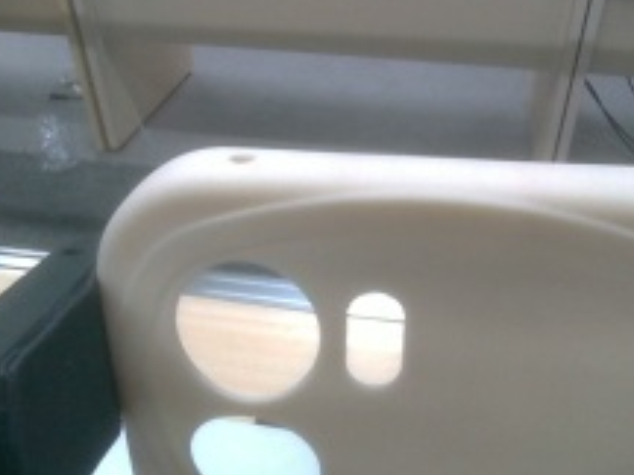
**Question:** depth of the beige phone case at [444, 362]
In m, please. Digits only.
**Answer:** 0.08

**Question:** How much distance separates the camera from point [512, 271] (m)? Digits only.
**Answer:** 0.07

**Question:** i need the depth for point [506, 417]
In m, please. Digits only.
**Answer:** 0.08

